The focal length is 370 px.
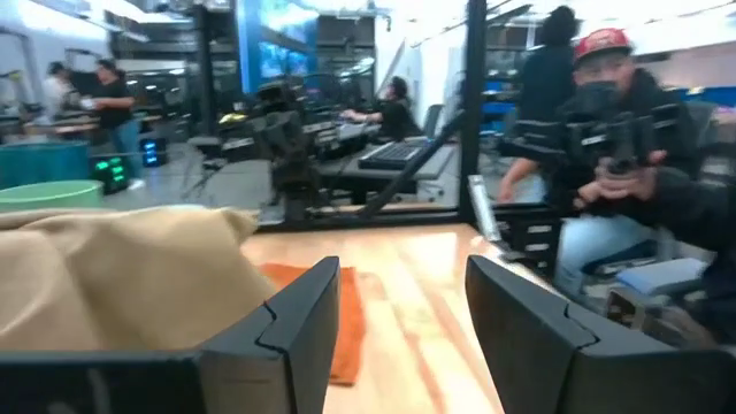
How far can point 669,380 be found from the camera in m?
0.043

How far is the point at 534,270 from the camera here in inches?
22.82

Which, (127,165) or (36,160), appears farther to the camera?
(127,165)

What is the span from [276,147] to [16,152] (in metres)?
0.294

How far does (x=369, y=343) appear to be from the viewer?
0.406 m

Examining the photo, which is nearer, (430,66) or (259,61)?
(259,61)

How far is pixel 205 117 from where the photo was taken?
3.740ft

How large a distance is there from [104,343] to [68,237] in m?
0.061

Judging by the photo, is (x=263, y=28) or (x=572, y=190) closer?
(x=572, y=190)

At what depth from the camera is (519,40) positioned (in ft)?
16.427

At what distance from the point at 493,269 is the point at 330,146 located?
53.6 cm

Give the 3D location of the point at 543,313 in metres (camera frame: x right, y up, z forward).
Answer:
(0.033, -0.019, 0.070)

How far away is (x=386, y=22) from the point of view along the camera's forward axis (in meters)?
4.751

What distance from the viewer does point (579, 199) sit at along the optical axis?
853mm

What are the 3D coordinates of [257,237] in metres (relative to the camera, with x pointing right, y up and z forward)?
(-0.219, -0.052, 0.716)

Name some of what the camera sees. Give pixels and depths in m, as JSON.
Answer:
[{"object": "red cap", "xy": [600, 43], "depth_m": 1.192}]

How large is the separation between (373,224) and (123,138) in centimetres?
388.9

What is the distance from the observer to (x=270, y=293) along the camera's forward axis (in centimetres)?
24.0
